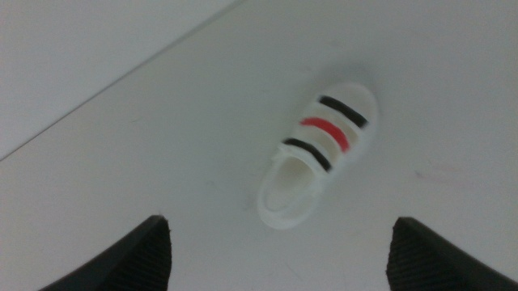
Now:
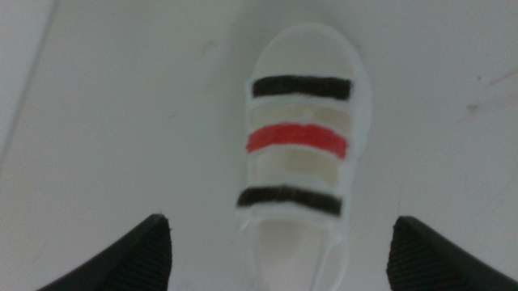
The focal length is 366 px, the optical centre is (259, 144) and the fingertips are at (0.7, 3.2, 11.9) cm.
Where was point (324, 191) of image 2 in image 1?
[327, 158]
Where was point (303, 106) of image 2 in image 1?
[339, 119]
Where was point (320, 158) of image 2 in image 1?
[332, 144]
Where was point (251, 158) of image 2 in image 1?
[299, 126]
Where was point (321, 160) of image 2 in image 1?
[332, 145]
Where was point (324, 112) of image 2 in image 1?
[347, 128]
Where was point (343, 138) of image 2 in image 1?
[348, 144]
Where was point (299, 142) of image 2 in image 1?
[328, 132]
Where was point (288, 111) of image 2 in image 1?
[330, 117]
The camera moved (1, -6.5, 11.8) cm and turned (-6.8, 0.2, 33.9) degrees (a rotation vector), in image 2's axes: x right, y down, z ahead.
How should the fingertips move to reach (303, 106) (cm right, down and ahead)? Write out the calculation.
In image 1: (339, 119)
Lens distortion: small
With the camera's turn undone = (339, 119) rotated by (6.8, -0.2, -33.9) degrees = (299, 36)
Parallax in y = 36 - 106 = -70 px
Pixels from centre = 36 - 144 = -108 px
Depth = (focal length * move down - pixels from centre * move ahead) / parallax = (366 * (-6.5) - (-108) * 11.8) / (-70) = (-2379 - (-1274.4)) / (-70) = -1104.6 / (-70) = 15.8 cm
Right of the camera = (x - centre x) * depth / focal length = (303 - 259) * 15.8 / 366 = 1.9 cm
Down from the camera = (y - centre y) * depth / focal length = (106 - 144) * 15.8 / 366 = -1.6 cm
Offset = (right, down, depth) - fingertips = (1.9, -1.6, 15.8) - (0.7, 3.2, 11.9) = (1.2, -4.8, 3.9) cm
Between the fingers? no
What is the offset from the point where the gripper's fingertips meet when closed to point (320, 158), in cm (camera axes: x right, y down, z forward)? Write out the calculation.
In image 1: (332, 144)
Lens distortion: small
With the camera's turn undone = (332, 144) rotated by (6.8, -0.2, -33.9) degrees = (307, 62)
Parallax in y = 62 - 158 = -96 px
Pixels from centre = 62 - 144 = -82 px
Depth = (focal length * move down - pixels from centre * move ahead) / parallax = (366 * (-6.5) - (-82) * 11.8) / (-96) = (-2379 - (-967.6)) / (-96) = -1411.4 / (-96) = 14.7 cm
Right of the camera = (x - centre x) * depth / focal length = (320 - 259) * 14.7 / 366 = 2.4 cm
Down from the camera = (y - centre y) * depth / focal length = (158 - 144) * 14.7 / 366 = 0.6 cm
Offset = (right, down, depth) - fingertips = (2.4, 0.6, 14.7) - (0.7, 3.2, 11.9) = (1.7, -2.6, 2.8) cm
Between the fingers? no
